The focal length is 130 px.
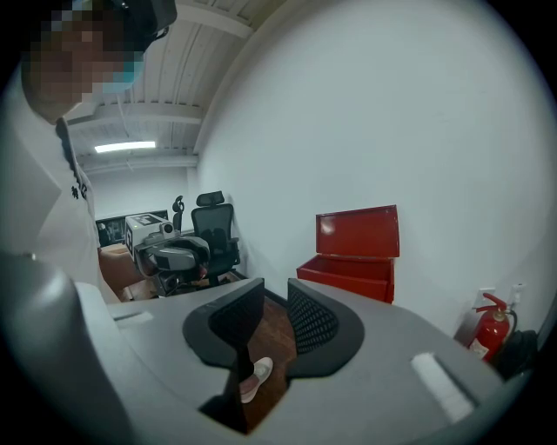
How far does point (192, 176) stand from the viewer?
3.96m

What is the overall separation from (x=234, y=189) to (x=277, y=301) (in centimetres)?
127.5

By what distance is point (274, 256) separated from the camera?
103.2 cm

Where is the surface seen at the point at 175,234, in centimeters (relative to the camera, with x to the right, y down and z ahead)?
(-21.3, 2.8, 22.7)

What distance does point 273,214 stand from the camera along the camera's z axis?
1.00m

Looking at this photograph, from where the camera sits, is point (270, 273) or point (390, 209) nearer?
point (390, 209)

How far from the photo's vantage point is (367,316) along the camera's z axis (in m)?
0.05

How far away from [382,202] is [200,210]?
1.78 m

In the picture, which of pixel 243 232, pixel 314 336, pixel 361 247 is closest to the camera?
pixel 314 336

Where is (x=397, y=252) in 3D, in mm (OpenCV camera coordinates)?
(466, 127, 409)

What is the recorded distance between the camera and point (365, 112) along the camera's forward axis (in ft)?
1.38

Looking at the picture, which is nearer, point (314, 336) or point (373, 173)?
point (314, 336)

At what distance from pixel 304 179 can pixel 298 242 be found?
399mm

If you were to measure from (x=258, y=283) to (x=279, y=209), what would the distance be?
2.800 feet

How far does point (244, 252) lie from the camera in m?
1.41

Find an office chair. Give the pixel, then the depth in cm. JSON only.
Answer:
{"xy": [214, 230], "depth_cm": 150.3}

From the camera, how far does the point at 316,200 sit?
0.71 metres

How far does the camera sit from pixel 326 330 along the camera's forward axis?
0.06 m
